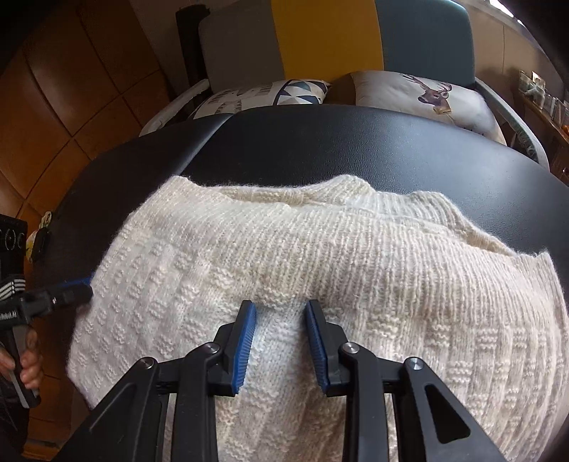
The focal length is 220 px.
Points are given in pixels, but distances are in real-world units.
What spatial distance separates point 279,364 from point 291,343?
1.4cm

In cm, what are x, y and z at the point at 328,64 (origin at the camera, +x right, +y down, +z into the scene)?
(17.7, -65.1, 59.1)

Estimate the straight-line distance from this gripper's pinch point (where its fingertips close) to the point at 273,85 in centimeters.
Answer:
81.7

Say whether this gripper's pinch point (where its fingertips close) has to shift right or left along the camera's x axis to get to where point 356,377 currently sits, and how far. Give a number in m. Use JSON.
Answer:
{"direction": "right", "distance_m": 0.024}

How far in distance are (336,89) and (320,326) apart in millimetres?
833

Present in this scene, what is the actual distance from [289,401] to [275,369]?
0.02 meters

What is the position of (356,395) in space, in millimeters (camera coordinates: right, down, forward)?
(23, 46, 52)

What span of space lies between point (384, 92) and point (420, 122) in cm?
34.1

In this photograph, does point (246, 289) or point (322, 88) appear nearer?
point (246, 289)

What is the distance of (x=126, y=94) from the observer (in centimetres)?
79.7

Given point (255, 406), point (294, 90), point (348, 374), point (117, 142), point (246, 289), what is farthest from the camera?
point (117, 142)

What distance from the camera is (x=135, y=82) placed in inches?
31.71

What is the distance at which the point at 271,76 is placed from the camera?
67.5 cm

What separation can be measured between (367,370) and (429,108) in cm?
71.3

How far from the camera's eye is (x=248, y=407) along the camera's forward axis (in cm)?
9.3

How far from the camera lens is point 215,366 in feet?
0.22

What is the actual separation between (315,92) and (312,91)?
0.034 feet

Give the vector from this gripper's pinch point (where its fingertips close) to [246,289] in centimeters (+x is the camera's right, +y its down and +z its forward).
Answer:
(-2.1, -0.7, 0.2)

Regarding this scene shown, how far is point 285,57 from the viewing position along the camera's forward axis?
598 millimetres

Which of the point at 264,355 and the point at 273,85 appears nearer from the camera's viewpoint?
the point at 264,355

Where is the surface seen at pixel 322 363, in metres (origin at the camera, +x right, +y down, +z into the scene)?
(0.016, 0.045, 0.072)

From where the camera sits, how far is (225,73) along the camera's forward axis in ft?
2.32

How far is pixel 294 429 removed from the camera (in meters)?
0.08

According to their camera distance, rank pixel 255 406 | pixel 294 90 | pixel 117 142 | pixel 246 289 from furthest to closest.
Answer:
pixel 117 142, pixel 294 90, pixel 246 289, pixel 255 406

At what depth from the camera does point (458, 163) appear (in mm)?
219

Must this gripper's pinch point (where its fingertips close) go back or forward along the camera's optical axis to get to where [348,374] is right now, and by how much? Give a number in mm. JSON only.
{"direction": "back", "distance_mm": 64}

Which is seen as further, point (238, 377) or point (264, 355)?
point (264, 355)
